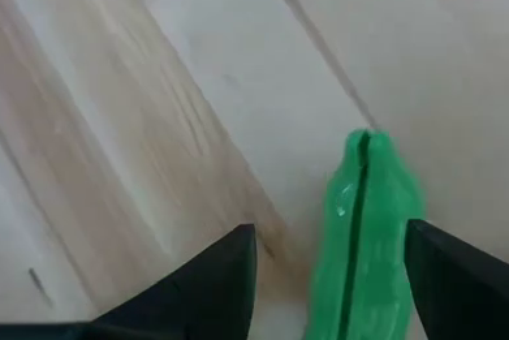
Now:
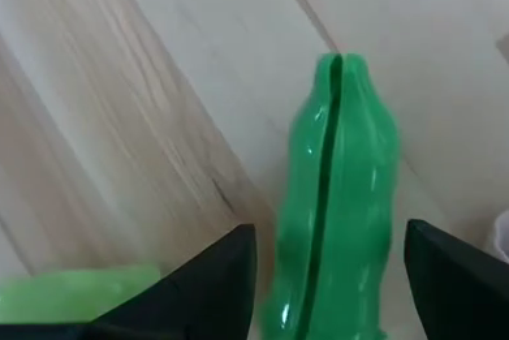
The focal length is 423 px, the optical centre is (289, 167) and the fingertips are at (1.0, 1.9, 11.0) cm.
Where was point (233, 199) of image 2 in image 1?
[274, 247]
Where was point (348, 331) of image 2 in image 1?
out of view
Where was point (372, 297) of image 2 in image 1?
out of view
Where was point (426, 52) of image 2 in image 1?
[449, 114]
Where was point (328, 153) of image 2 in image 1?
[358, 214]
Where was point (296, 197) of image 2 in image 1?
[327, 255]
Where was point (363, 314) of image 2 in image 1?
out of view
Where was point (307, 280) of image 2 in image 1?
[339, 324]
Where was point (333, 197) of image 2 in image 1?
[363, 251]
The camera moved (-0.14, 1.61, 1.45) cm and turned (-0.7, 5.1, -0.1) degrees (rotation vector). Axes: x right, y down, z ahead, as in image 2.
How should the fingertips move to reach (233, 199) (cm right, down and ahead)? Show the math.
Match in image 1: (274, 247)
Lens distortion: small
With the camera's turn undone = (274, 247) rotated by (0.7, -5.1, 0.1) degrees = (236, 242)
Parallax in y = 242 - 199 = 43 px
Pixels from centre = 242 - 167 = 75 px
Depth = (focal length · move down - pixels from centre · move ahead) / parallax = (423 · 1.61 - 75 · 1.45) / 43 = (681.03 - 108.75) / 43 = 572.28 / 43 = 13.3 cm
Right of the camera = (x - centre x) · depth / focal length = (233 - 289) · 13.3 / 423 = -1.8 cm
Down from the camera = (y - centre y) · depth / focal length = (199 - 167) · 13.3 / 423 = 1.0 cm
From the fingertips = (right, down, depth) - fingertips = (-1.8, 1.0, 13.3) - (1.0, 1.9, 11.0) = (-2.8, -0.9, 2.3) cm
Would the fingertips close on that exact spot? no
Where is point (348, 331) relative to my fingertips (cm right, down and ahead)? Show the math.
Match in image 1: out of view, so can't triangulate
Estimated depth ≈ 10.4 cm
Right of the camera = (x - centre x) · depth / focal length = (348 - 289) · 10.4 / 423 = 1.5 cm
Down from the camera = (y - centre y) · depth / focal length = (331 - 167) · 10.4 / 423 = 4.0 cm
From the fingertips = (right, down, depth) - fingertips = (1.5, 4.0, 10.4) - (1.0, 1.9, 11.0) = (0.5, 2.1, -0.6) cm
Would the fingertips close on that exact spot? no
